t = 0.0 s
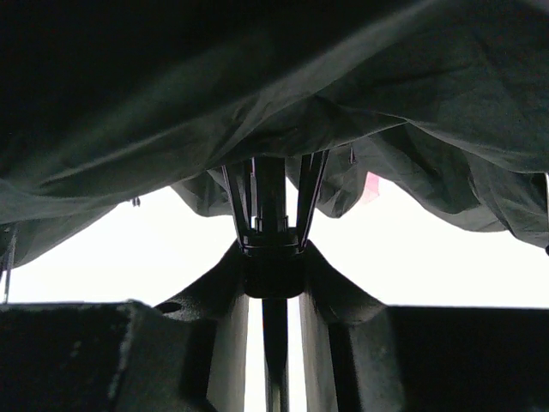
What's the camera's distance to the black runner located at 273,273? 0.120m
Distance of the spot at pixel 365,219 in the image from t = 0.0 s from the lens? 0.552m
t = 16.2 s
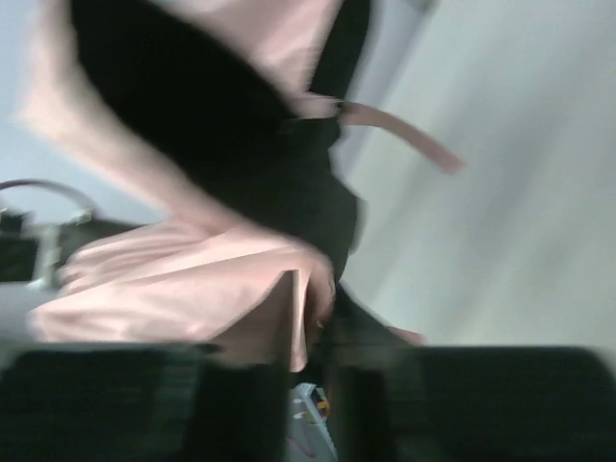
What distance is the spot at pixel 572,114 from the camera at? 0.492m
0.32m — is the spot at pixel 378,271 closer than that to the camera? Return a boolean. False
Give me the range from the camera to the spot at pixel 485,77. 0.638m
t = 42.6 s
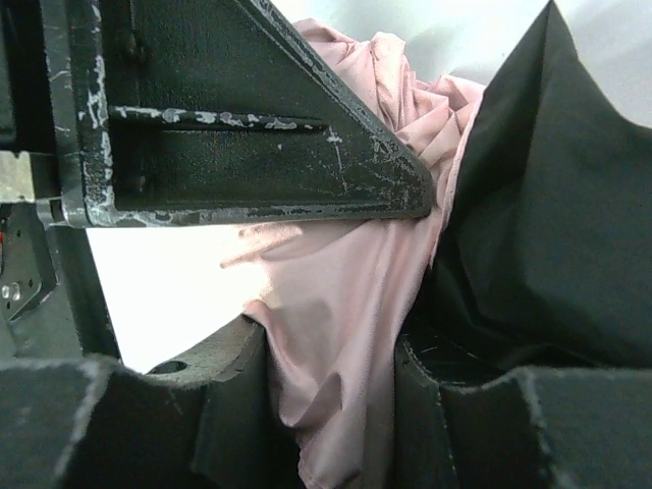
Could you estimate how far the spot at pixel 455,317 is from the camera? 0.123m
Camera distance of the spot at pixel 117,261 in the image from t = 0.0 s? 0.717m
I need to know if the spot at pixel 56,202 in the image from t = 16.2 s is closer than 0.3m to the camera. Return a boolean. False
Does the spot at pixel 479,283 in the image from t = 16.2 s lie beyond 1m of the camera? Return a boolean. False
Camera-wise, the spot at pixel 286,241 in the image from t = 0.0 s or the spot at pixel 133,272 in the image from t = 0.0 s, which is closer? The spot at pixel 286,241 in the image from t = 0.0 s
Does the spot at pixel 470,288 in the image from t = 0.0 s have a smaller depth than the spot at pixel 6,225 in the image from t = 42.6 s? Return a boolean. False
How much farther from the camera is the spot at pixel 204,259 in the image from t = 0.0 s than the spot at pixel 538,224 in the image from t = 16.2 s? 0.150m
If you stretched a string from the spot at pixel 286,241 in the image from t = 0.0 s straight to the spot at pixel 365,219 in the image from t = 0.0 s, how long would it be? 0.451m
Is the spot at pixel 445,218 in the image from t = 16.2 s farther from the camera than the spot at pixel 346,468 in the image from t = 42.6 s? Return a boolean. True
